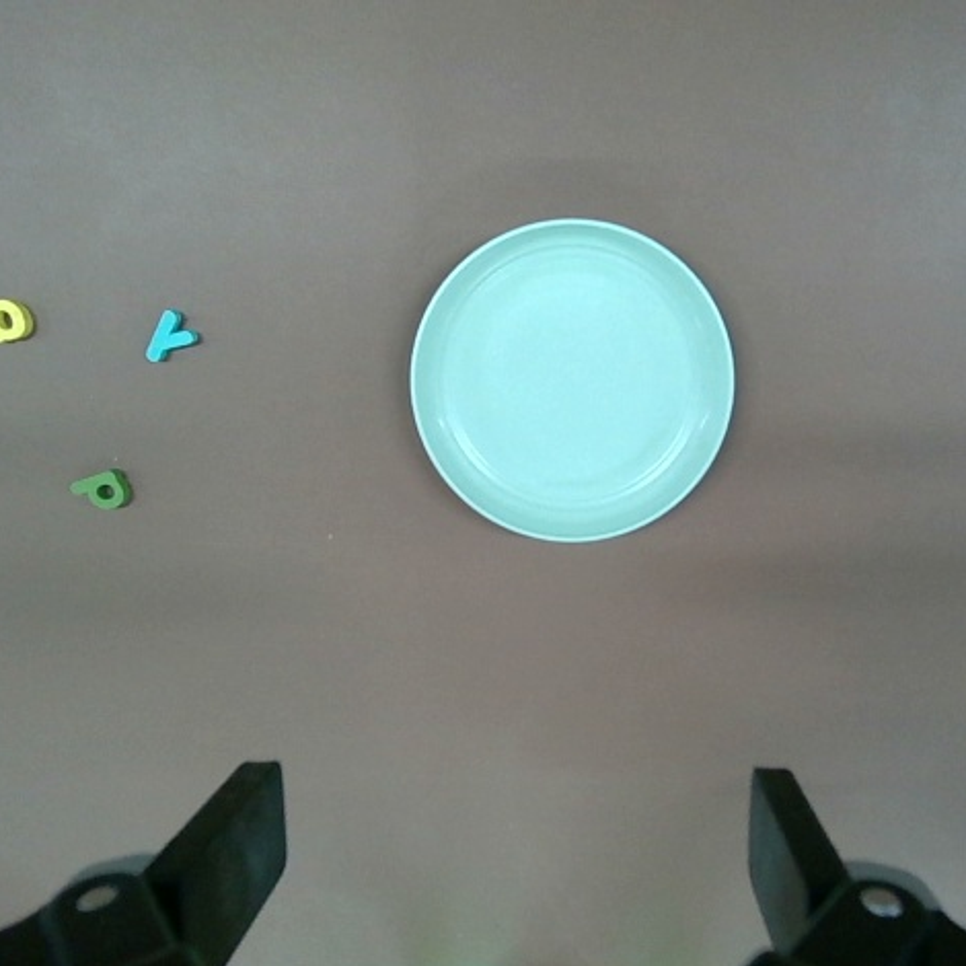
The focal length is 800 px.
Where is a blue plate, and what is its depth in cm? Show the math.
Pixel: (574, 379)
Edge pixels: (572, 220), (572, 541)
Span in the image = 541 - 220 = 321 px
Physical span ≈ 19.7 cm
Distance from the camera = focal length · physical span / span in the image = 800 · 19.7 / 321 = 49.1 cm
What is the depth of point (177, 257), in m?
0.49
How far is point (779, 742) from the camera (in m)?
0.58
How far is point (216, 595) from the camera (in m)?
0.55
